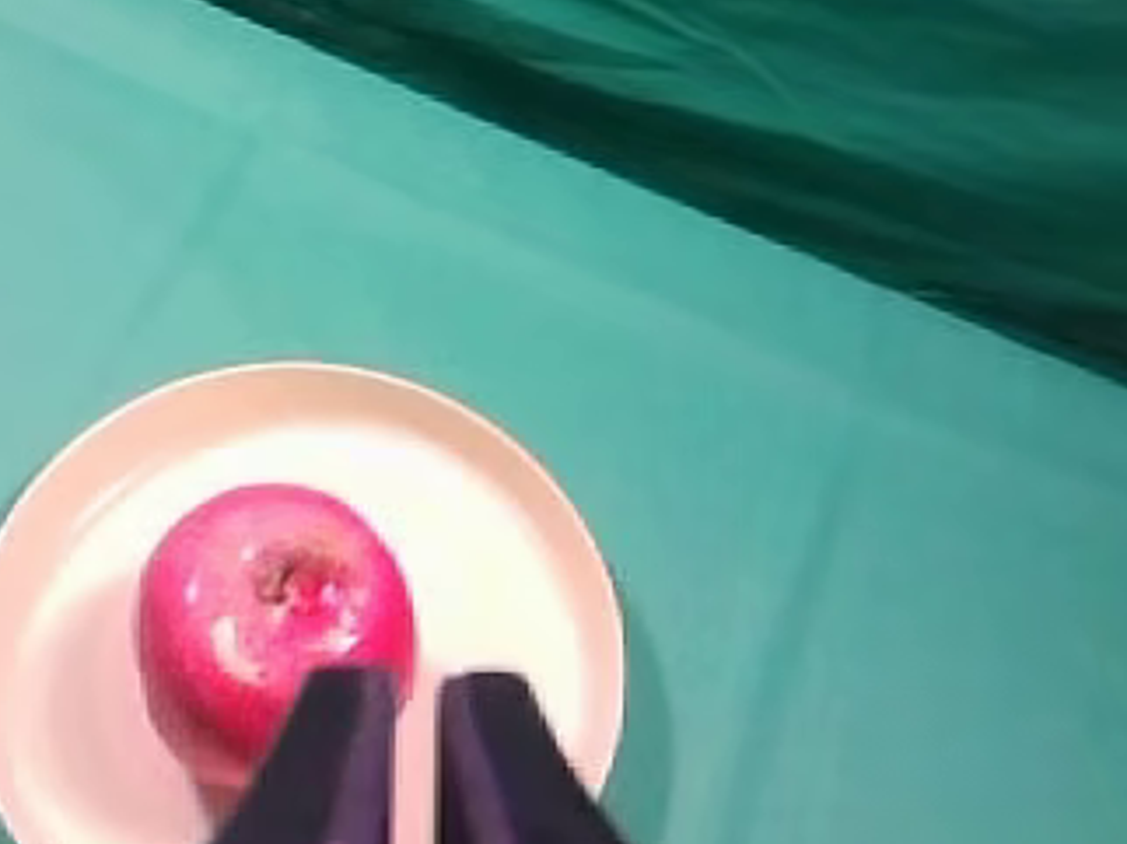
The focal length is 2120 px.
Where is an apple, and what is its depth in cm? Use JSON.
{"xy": [271, 597], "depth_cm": 49.3}
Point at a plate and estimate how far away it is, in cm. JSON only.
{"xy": [495, 516], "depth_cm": 57.0}
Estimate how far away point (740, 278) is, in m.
0.636
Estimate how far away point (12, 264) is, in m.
0.610
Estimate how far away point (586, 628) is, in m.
0.550
